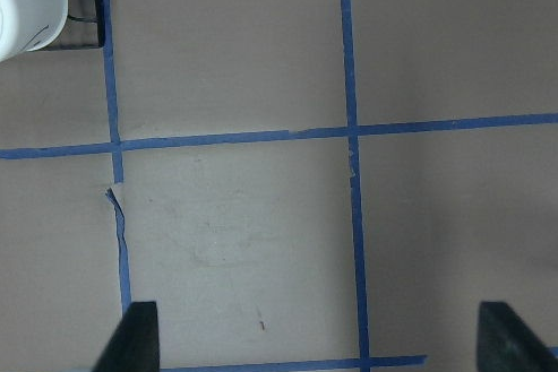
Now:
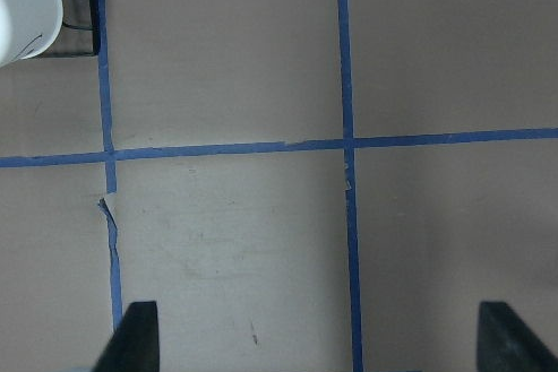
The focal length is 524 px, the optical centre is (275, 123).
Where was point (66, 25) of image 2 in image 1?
[71, 17]
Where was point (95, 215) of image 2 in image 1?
[103, 205]
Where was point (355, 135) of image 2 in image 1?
[359, 122]
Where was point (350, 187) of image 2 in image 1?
[354, 174]
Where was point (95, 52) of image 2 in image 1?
[100, 44]
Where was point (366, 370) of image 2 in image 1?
[372, 355]
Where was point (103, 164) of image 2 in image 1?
[110, 155]
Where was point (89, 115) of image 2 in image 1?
[96, 107]
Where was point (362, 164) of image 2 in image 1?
[366, 151]
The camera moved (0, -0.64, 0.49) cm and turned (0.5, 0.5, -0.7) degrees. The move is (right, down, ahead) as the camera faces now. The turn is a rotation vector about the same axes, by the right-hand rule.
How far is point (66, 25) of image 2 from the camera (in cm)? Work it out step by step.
Same point in image 1: (71, 17)
Lens distortion: small
With the camera's turn undone = (71, 17) rotated by (-0.5, -0.5, 0.7) degrees = (67, 19)
Parallax in y = 19 − 25 = -6 px, too small to triangulate
Depth ≈ 51.0 cm
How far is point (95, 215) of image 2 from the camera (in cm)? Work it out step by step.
Same point in image 1: (103, 205)
Lens distortion: small
With the camera's turn undone = (103, 205) rotated by (-0.5, -0.5, 0.7) degrees = (97, 208)
Parallax in y = 208 − 215 = -7 px, too small to triangulate
Depth ≈ 52.5 cm
